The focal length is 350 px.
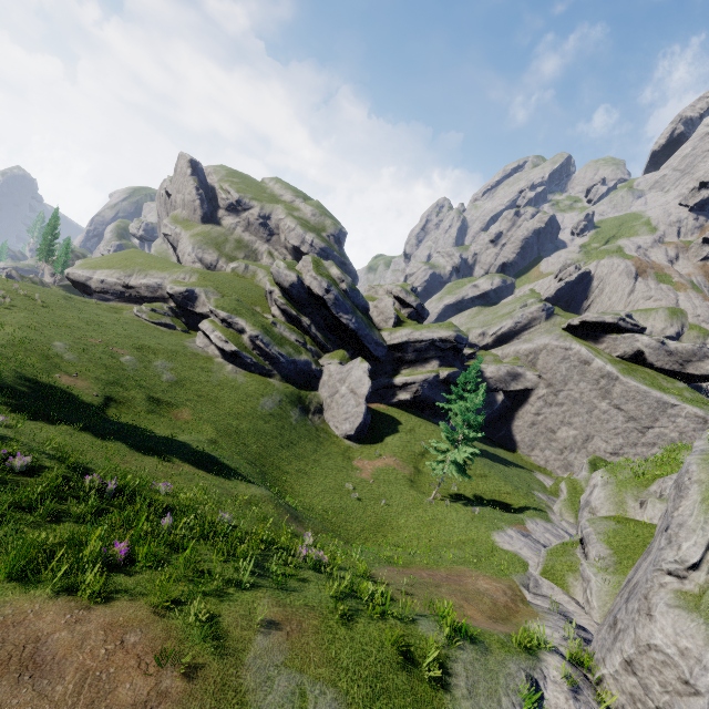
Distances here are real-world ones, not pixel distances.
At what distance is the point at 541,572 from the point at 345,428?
925 inches

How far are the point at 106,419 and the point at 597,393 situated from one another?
51529 millimetres

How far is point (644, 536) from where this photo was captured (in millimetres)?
18719

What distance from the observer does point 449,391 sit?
5166 cm

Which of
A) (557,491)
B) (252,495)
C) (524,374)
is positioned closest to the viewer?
(252,495)

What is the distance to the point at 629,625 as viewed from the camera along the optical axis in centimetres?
999

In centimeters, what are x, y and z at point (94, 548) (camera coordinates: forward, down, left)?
(877, 481, 643)

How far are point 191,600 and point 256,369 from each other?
32075 mm

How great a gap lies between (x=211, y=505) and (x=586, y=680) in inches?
584

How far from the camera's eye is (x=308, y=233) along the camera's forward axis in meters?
65.9

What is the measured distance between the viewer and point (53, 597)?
24.0 feet

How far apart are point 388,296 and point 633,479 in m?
36.3

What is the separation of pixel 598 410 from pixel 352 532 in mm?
36525

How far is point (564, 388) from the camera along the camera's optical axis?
160 ft

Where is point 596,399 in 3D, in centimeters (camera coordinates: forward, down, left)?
(4484, 568, -3062)

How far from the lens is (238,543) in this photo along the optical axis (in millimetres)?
12648

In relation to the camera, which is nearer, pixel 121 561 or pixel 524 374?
pixel 121 561

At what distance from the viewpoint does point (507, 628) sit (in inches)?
494

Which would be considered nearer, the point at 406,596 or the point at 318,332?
the point at 406,596

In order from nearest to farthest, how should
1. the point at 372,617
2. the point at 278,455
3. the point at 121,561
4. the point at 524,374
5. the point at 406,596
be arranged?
the point at 121,561 → the point at 372,617 → the point at 406,596 → the point at 278,455 → the point at 524,374

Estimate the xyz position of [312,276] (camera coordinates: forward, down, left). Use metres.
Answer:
(44.19, -9.74, 5.18)

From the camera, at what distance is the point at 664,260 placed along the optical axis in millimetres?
73625

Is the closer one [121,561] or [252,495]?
[121,561]
